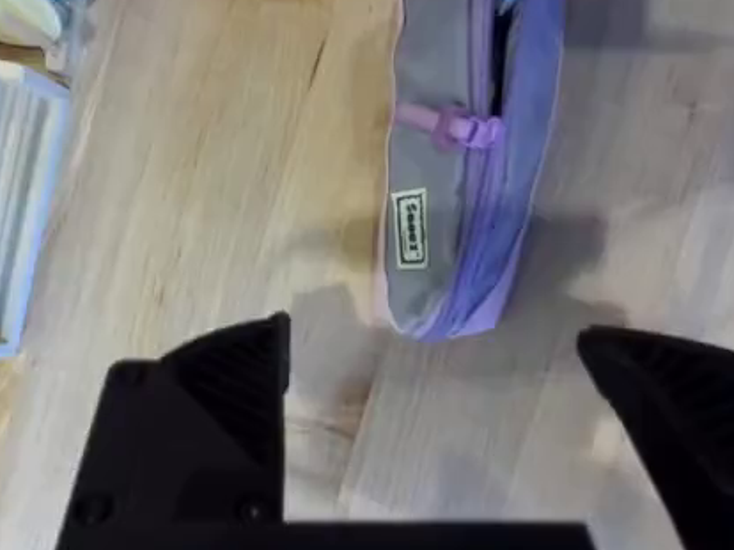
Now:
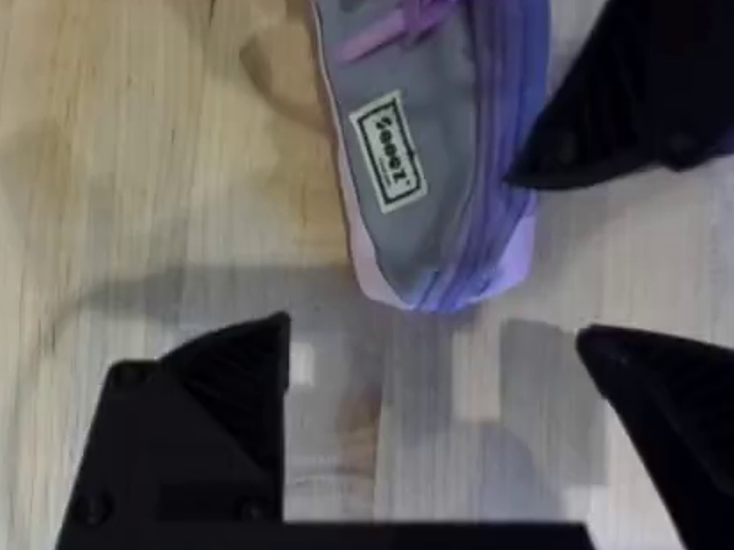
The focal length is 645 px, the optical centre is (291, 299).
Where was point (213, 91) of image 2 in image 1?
[301, 141]
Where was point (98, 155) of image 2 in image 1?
[214, 173]
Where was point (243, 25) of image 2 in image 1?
[332, 95]
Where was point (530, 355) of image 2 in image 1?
[489, 382]
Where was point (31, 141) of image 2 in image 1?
[171, 155]
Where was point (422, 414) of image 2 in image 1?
[399, 404]
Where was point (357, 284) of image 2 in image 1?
[373, 305]
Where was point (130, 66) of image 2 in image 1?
[247, 112]
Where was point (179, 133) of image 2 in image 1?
[271, 168]
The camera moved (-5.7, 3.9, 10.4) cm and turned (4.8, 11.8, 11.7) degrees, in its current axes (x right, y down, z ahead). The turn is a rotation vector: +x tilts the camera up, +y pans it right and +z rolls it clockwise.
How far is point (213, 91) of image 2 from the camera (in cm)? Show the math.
In image 1: (301, 141)
Lens distortion: small
With the camera's turn undone = (301, 141) rotated by (-4.8, -11.8, -11.7) degrees = (141, 209)
Shift in y = 209 - 91 = 118 px
Pixels from centre = 209 - 299 = -90 px
Depth = (focal length * move down - pixels from centre * move ahead) / shift = (645 * 3.9 - (-90) * 10.4) / 118 = (2515.5 - (-936)) / 118 = 3451.5 / 118 = 29.2 cm
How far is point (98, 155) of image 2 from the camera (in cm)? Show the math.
In image 1: (214, 173)
Lens distortion: small
With the camera's turn undone = (214, 173) rotated by (-4.8, -11.8, -11.7) degrees = (57, 256)
Shift in y = 256 - 155 = 101 px
Pixels from centre = 256 - 299 = -43 px
Depth = (focal length * move down - pixels from centre * move ahead) / shift = (645 * 3.9 - (-43) * 10.4) / 101 = (2515.5 - (-447.2)) / 101 = 2962.7 / 101 = 29.3 cm
